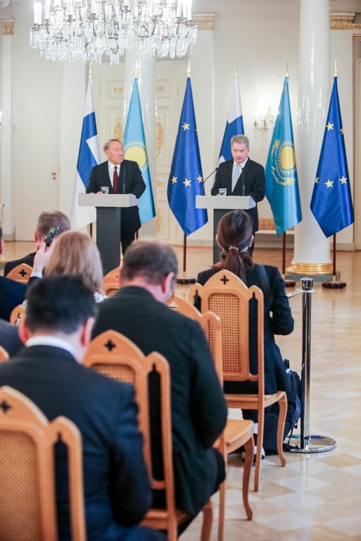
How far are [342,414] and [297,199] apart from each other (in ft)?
30.9

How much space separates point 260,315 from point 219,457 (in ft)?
5.25

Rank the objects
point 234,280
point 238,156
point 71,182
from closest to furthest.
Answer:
point 234,280
point 238,156
point 71,182

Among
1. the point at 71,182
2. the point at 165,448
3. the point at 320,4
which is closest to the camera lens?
the point at 165,448

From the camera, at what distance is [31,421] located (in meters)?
2.48

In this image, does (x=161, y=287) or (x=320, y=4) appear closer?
(x=161, y=287)

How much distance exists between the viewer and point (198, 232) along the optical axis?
26.7m

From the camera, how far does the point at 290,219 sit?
56.9ft

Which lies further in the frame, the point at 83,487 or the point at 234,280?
the point at 234,280

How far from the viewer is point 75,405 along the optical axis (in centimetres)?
271

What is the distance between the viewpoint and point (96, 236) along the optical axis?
13336 millimetres

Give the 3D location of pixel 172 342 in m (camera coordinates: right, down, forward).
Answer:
(-0.02, 0.20, 3.86)

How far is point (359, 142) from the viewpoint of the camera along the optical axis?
26.1 metres

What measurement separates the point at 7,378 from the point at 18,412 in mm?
341

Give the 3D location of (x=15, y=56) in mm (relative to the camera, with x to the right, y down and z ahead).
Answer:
(-3324, -4296, 27687)

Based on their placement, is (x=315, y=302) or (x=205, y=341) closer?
(x=205, y=341)

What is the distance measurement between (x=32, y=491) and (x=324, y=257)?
1596 cm

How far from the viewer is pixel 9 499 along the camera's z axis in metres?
2.63

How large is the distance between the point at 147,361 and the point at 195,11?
76.1ft

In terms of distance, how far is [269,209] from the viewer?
86.0 ft

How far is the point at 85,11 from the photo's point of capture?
14.5m

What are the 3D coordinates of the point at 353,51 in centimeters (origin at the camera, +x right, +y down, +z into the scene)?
(322, -410, 2573)

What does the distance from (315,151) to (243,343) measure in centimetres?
1227
